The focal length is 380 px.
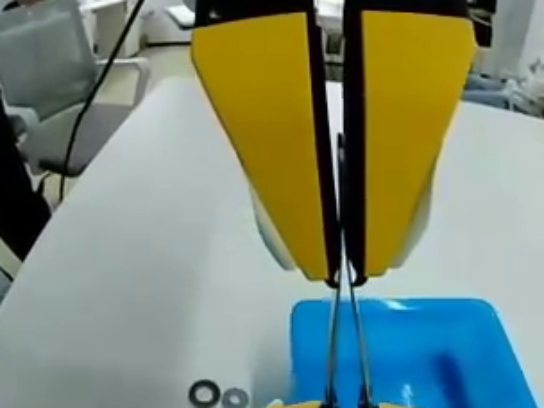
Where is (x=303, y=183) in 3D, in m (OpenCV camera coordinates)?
(0.005, -0.003, 0.061)

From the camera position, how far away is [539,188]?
42.6 centimetres

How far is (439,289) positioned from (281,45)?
272 millimetres

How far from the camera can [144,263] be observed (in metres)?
0.294

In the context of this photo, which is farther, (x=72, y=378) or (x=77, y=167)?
(x=77, y=167)

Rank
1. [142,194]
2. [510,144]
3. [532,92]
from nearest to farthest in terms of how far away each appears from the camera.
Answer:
[142,194], [510,144], [532,92]

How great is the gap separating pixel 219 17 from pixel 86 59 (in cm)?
171.0

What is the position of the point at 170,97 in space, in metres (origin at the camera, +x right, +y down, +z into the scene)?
(-0.179, -0.181, 0.620)

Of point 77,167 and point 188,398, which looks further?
point 77,167

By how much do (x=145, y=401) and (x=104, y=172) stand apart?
0.940ft

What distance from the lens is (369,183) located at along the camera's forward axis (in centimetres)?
6.0

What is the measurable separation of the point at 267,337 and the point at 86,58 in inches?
64.00

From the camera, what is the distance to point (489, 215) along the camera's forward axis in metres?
0.367

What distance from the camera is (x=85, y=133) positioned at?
1245 millimetres

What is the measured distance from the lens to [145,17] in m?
4.079

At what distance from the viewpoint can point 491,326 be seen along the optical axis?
183mm

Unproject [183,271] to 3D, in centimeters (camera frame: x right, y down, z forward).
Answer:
(-7.1, 5.1, 28.9)

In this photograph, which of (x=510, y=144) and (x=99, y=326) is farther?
(x=510, y=144)

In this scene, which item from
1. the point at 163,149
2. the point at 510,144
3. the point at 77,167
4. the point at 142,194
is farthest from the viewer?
the point at 77,167

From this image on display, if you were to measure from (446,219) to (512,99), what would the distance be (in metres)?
1.879

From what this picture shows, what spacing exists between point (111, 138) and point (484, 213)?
0.480 metres

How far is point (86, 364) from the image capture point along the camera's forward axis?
0.214 meters

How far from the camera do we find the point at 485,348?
0.602ft
